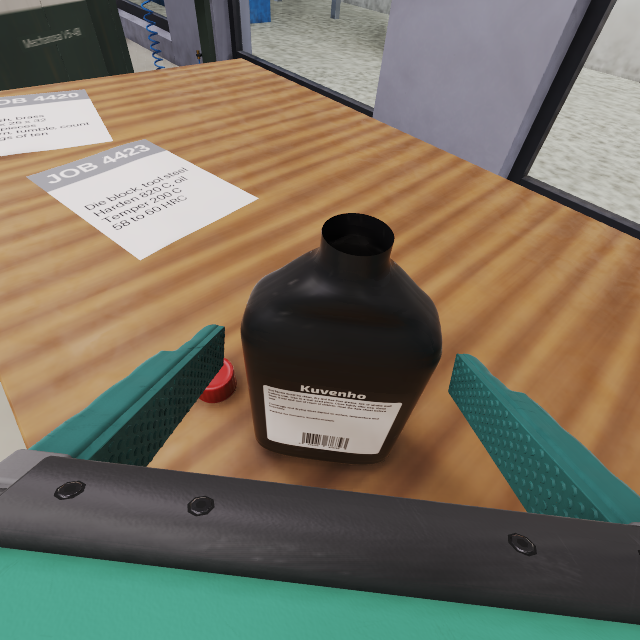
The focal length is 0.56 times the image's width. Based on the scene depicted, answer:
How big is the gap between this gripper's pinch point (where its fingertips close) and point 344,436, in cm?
8.5

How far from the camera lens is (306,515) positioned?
0.07 metres

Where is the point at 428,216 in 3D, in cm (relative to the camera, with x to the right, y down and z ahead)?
(17.2, -16.4, 57.8)

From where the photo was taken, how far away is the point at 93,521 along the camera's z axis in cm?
6.1

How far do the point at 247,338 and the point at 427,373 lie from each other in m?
0.10

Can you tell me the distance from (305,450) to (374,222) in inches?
7.53

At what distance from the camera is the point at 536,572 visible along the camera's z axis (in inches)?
2.39

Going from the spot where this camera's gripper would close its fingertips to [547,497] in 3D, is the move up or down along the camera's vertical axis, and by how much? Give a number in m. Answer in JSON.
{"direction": "down", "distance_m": 0.033}

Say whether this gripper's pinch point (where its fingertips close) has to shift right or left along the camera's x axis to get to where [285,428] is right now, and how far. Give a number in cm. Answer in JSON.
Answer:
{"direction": "left", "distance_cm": 3.5}

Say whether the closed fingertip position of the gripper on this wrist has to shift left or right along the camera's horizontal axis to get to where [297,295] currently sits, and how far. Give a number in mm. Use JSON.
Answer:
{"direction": "left", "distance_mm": 21}

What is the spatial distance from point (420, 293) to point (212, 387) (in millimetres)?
208

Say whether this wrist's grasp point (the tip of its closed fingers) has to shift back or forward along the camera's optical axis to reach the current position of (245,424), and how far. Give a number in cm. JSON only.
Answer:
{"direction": "forward", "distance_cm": 11.9}

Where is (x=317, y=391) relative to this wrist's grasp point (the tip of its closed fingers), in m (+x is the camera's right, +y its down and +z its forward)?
(-0.012, 0.021, 0.016)

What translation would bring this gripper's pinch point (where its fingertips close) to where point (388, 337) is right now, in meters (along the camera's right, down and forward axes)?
(0.025, -0.013, -0.019)

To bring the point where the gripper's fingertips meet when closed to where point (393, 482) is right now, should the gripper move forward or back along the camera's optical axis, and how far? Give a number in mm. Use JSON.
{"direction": "forward", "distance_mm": 95}

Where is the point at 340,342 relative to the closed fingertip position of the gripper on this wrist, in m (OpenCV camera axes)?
(0.001, -0.010, -0.016)

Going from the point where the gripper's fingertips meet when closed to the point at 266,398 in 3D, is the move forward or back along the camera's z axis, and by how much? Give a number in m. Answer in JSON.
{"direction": "forward", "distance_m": 0.033}

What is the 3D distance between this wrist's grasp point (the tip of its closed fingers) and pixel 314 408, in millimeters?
49

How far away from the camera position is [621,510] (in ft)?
0.30

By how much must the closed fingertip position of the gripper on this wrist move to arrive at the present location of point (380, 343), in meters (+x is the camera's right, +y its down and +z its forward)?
(0.021, -0.010, -0.018)
